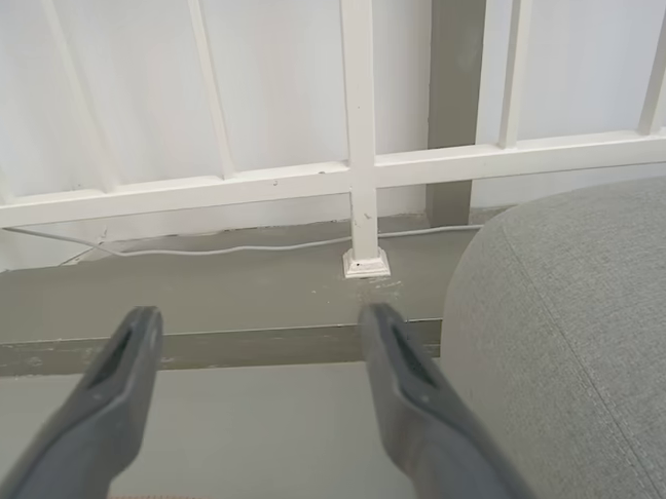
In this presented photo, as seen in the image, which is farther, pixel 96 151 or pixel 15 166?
pixel 15 166

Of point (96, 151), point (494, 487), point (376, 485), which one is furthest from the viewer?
point (96, 151)

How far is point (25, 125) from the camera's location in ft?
3.063

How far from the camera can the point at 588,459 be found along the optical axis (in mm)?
284

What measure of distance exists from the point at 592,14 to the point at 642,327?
2.348 feet

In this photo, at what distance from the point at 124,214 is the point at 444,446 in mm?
797

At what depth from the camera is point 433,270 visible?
2.805 ft

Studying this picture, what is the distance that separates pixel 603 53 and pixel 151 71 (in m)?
0.757

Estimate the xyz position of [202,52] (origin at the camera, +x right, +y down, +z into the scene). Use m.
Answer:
(-0.176, -0.268, 0.681)

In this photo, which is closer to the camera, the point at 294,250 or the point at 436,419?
the point at 436,419

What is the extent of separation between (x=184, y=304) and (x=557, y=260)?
589 millimetres

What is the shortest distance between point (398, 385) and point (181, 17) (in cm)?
91.9

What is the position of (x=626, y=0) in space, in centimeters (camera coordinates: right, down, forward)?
(43.9, -37.7, 85.9)

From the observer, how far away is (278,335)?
0.752m

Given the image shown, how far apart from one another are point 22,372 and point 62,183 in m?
0.417

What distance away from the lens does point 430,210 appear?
1.025 m

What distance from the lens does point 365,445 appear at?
25.35 inches

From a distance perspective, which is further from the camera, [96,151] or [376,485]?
[96,151]

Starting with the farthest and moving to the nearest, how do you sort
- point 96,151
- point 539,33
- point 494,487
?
point 539,33 > point 96,151 > point 494,487

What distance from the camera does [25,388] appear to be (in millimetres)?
759

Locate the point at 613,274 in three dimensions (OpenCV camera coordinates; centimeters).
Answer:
(18.3, 1.8, 36.7)

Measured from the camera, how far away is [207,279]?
0.880 m

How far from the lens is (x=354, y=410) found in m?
0.694
